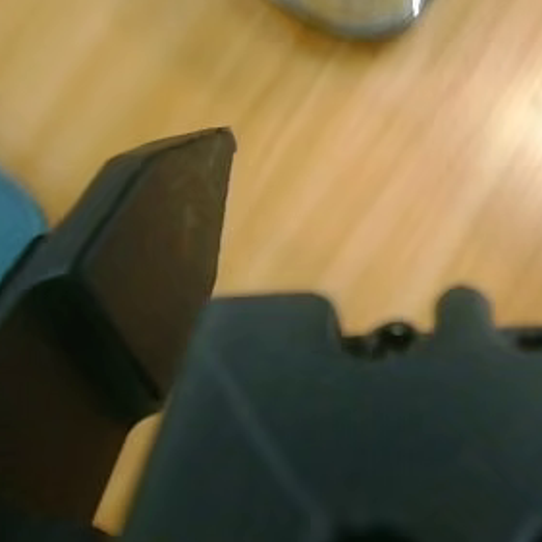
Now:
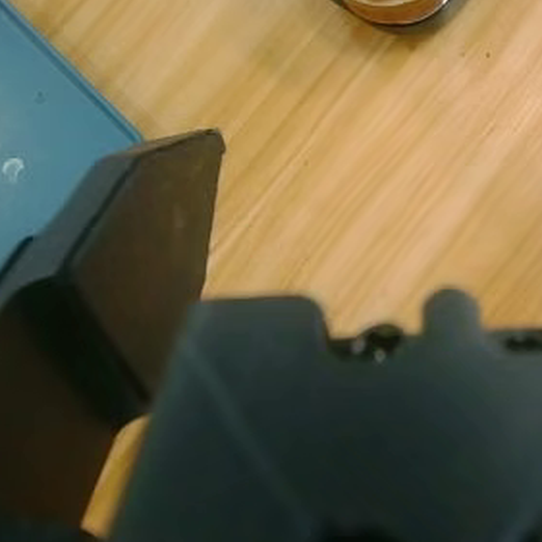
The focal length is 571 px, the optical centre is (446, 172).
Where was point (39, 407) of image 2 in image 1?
on the gripper
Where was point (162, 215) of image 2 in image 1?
on the gripper
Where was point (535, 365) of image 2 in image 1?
on the gripper
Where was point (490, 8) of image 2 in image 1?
[462, 3]
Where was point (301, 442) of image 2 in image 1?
on the gripper
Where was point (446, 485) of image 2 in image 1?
on the gripper
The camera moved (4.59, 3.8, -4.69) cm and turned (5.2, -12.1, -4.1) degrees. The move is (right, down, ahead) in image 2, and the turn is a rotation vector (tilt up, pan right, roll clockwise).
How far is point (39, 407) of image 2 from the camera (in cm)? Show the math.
In image 1: it moves with the camera, so can't triangulate
Depth ~ 7.1 cm
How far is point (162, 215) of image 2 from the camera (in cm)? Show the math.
In image 1: it moves with the camera, so can't triangulate
Depth ~ 9.6 cm
